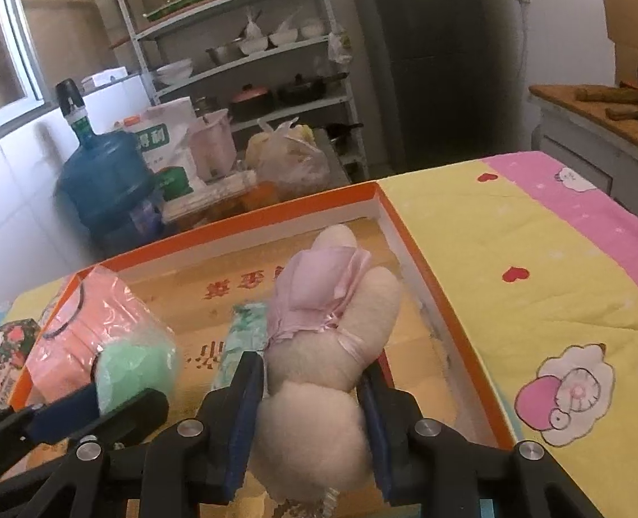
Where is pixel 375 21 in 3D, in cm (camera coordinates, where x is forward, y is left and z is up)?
(136.7, -27.7, 114.9)

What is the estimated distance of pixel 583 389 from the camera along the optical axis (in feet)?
0.412

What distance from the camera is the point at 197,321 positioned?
232 mm

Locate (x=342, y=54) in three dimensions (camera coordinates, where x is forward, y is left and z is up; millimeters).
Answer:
(1490, -117, 1010)

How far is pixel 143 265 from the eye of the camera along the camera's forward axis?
28.8 centimetres

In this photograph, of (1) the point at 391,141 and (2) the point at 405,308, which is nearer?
(2) the point at 405,308

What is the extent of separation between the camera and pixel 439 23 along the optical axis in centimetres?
129.9

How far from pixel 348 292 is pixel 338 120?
194.1 centimetres

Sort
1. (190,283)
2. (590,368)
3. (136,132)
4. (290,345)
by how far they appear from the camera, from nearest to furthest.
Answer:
(290,345), (590,368), (190,283), (136,132)

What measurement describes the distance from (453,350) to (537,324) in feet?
0.200

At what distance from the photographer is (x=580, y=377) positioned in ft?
0.430

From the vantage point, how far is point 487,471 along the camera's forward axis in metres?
0.061

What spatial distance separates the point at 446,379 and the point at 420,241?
12.3 centimetres

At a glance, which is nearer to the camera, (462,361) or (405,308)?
(462,361)

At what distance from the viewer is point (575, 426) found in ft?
0.372

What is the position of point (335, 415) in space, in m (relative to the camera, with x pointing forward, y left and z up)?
(0.090, -0.005, -0.044)

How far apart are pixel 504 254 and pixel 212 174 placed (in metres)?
1.257

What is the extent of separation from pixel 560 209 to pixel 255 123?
1689 millimetres

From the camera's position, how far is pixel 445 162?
1748mm

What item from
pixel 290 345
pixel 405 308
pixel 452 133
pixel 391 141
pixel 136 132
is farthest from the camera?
pixel 391 141

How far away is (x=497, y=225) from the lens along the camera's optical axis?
0.244 m

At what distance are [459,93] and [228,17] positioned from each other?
134.6 centimetres

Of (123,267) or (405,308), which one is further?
(123,267)
